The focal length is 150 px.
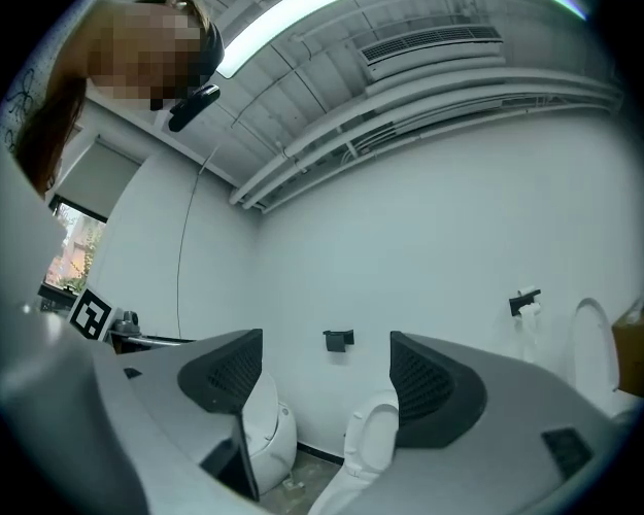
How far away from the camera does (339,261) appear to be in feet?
3.86

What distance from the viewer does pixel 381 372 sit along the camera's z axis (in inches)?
30.35

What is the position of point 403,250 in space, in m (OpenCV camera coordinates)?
(0.524, -0.043, 0.936)

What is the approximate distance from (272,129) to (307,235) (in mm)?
1158

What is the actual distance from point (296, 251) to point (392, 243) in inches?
33.92

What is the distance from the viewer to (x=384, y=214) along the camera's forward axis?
1081 millimetres

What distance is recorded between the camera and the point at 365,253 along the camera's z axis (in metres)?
1.08

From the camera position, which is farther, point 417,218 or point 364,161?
point 364,161

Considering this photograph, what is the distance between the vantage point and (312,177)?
1709 mm

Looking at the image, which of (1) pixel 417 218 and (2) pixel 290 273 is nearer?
(1) pixel 417 218

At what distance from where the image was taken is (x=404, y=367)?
0.07 meters

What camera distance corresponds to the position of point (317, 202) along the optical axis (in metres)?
1.52

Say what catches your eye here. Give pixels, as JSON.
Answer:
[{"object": "ceiling lamp", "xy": [284, 20]}]

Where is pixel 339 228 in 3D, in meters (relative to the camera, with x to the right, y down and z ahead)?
(0.145, -0.244, 1.271)

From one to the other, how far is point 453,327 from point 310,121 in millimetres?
1984

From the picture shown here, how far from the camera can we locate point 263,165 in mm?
1635

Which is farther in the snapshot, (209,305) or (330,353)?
(209,305)

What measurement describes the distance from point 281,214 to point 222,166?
2.990ft
